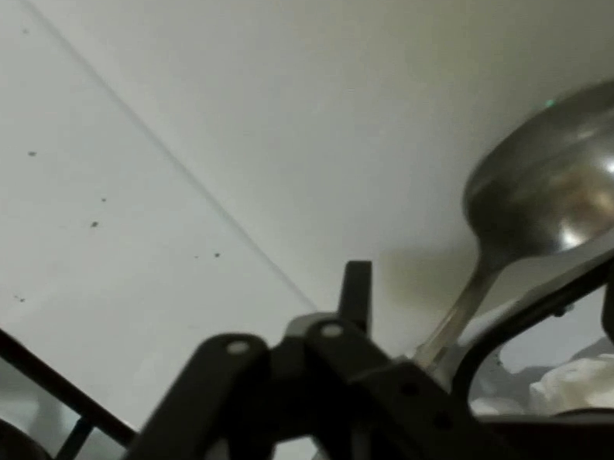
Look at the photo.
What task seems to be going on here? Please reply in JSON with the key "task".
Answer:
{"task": "The gripper seems to be holding or reaching for a metal utensil by its handle"}
Estimate how far from the lens the surface at <182, 233> is.
Answer:
17.9 cm
If you measured from the camera, would the surface at <593, 368> or the surface at <491, 79> be closer?
Answer:
the surface at <491, 79>
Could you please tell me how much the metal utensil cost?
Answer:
I'm sorry, but the photo doesn't show what the utensil cost.
Need the closer of the point @ <318, 105> and the metal spoon @ <577, 168> to the camera.
Answer:
the metal spoon
Estimate the camera's range to the surface at <228, 263>.
Answer:
18.2 cm
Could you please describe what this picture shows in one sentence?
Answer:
A dark robotic gripper is near the handle of a shiny metal spoon or ladle, above a pale surface with a few dark specks and some black bars near the lower edges.
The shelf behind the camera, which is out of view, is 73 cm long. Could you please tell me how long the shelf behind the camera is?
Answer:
The shelf behind the camera is 73 cm long.
